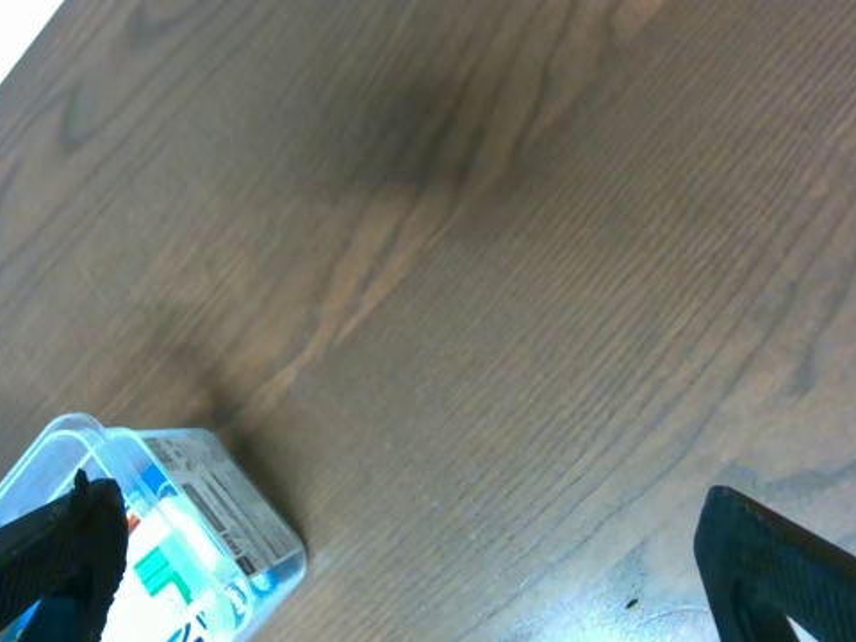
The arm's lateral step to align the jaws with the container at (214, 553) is 9.3 centimetres left.
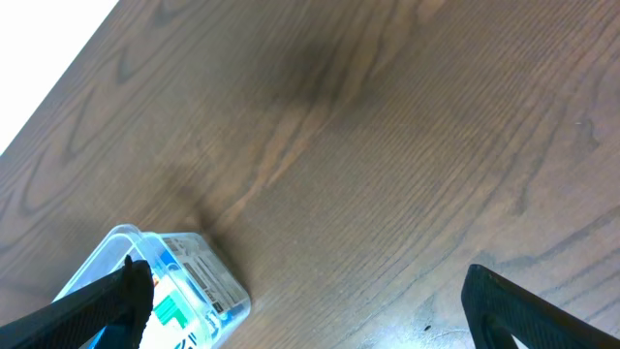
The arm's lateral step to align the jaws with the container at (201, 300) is 9.3 centimetres left.
